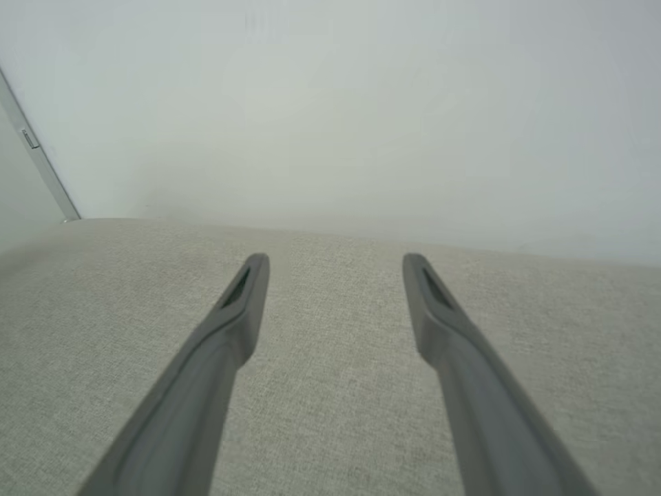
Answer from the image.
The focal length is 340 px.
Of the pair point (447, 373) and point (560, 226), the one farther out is point (560, 226).
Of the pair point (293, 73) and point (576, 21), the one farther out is point (293, 73).
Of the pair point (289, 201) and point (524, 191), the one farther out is point (289, 201).
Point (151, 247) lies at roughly 438 mm from the camera.
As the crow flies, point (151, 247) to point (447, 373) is 448 mm.
